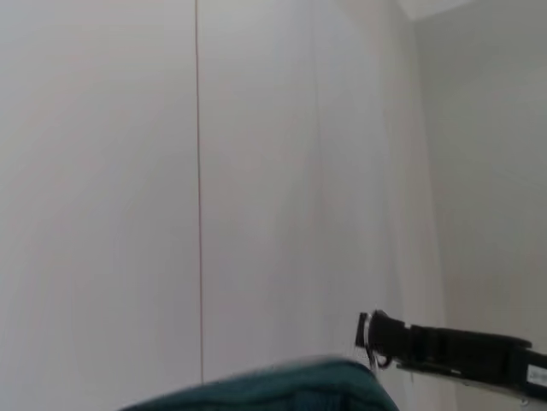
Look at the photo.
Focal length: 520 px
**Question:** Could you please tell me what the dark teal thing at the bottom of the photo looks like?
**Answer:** It looks like a piece of fabric or something covered in dark teal cloth.

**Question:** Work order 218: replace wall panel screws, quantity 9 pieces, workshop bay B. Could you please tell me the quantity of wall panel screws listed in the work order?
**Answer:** 9 pieces

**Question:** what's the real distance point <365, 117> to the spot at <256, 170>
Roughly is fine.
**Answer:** approx. 50 centimeters

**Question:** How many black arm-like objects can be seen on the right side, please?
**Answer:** There is one black arm-like object.

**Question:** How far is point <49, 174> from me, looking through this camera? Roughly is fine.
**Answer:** approx. 49 centimeters

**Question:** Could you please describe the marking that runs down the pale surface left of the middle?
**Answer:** It is a thin, dark reddish vertical line, like a seam.

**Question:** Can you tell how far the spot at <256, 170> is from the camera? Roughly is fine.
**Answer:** approx. 78 centimeters

